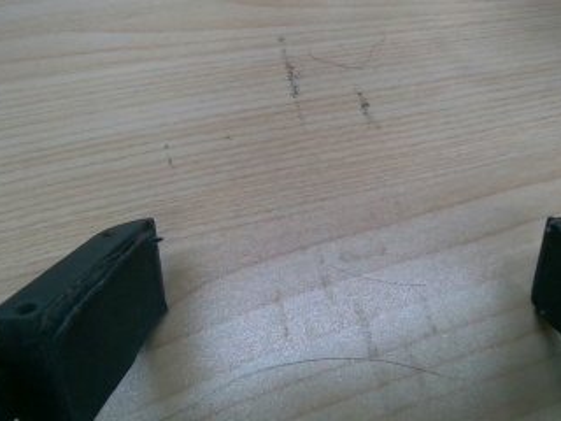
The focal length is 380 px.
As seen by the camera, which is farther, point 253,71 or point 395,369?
point 253,71

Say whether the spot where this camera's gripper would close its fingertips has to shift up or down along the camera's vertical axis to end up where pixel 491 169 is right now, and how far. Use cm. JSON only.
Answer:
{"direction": "up", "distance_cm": 2.0}

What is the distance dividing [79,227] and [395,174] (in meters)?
0.09

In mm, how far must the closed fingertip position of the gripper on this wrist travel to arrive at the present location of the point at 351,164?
22

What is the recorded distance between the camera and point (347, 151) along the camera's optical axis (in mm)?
117

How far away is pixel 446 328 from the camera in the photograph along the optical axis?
0.300ft

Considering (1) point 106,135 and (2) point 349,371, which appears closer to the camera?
(2) point 349,371

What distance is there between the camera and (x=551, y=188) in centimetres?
10.6

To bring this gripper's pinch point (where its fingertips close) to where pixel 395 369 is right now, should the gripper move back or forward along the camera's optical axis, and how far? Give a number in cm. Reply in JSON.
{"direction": "back", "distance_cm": 2.4}

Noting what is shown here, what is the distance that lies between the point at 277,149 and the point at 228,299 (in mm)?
48

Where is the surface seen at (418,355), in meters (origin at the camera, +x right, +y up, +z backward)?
(0.033, -0.035, -0.089)

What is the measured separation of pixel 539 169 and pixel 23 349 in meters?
0.13

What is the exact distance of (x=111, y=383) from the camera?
69mm

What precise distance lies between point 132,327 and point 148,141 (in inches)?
2.65

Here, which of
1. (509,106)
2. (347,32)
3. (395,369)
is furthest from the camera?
(347,32)

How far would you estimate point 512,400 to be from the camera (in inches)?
3.27

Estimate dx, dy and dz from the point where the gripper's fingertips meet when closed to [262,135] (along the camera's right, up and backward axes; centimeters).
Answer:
(-2.3, 3.1, -0.9)

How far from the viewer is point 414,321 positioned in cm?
9.3

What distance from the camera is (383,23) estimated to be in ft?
0.46

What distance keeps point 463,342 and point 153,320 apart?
0.07 m

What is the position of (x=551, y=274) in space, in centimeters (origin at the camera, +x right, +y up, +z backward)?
(5.7, -1.4, -7.6)

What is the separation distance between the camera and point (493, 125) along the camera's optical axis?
0.12 meters

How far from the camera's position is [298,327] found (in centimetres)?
9.5

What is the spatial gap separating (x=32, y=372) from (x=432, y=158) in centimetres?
10.7

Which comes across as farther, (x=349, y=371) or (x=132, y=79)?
(x=132, y=79)

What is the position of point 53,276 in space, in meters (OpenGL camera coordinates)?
(-0.037, -0.011, -0.065)

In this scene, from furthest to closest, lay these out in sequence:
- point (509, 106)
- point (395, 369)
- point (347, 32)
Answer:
point (347, 32), point (509, 106), point (395, 369)
